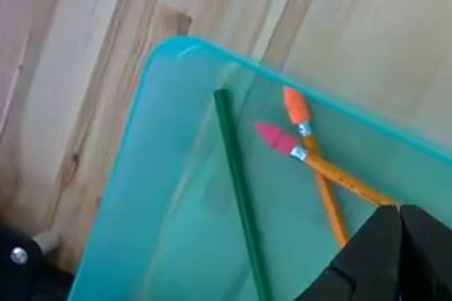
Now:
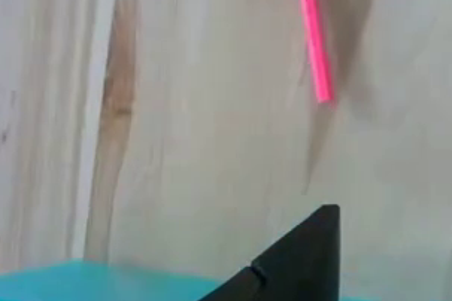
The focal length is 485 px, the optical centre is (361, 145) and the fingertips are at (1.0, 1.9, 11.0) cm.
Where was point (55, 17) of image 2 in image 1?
out of view
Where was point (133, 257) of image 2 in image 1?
[305, 72]
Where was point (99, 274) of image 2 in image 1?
[277, 76]
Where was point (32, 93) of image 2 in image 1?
out of view
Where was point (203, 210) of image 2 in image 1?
[382, 50]
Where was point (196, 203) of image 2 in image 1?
[377, 41]
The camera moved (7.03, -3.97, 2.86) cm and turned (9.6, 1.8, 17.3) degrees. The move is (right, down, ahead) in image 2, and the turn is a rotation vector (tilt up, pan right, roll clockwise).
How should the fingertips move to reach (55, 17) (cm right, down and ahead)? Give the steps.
Same point in image 1: out of view, so can't triangulate
Depth ≈ 23.2 cm
Right of the camera ≈ -14.8 cm
Down from the camera ≈ -6.2 cm
From the fingertips = (right, down, depth) - fingertips = (-14.8, -6.2, 23.2) - (1.0, 1.9, 11.0) = (-15.8, -8.1, 12.2) cm
Is that point where the fingertips would close? no
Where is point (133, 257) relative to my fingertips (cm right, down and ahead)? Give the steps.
Same point in image 1: (305, 72)
Lens distortion: small
With the camera's turn undone = (305, 72) rotated by (-9.6, -1.8, -17.3) degrees = (283, 175)
Parallax in x = 283 - 133 = 150 px
Pixels from centre = 283 - 361 = -78 px
Depth = (focal length × move right - pixels from centre × move ahead) / parallax = (485 × 7.03 - (-78) × 2.86) / 150 = (3409.55 - (-223.08)) / 150 = 3632.63 / 150 = 24.2 cm
Right of the camera = (x - centre x) × depth / focal length = (133 - 361) × 24.2 / 485 = -11.4 cm
Down from the camera = (y - centre y) × depth / focal length = (257 - 145) × 24.2 / 485 = 5.6 cm
From the fingertips = (right, down, depth) - fingertips = (-11.4, 5.6, 24.2) - (1.0, 1.9, 11.0) = (-12.4, 3.7, 13.2) cm
Is that point where the fingertips would close? no
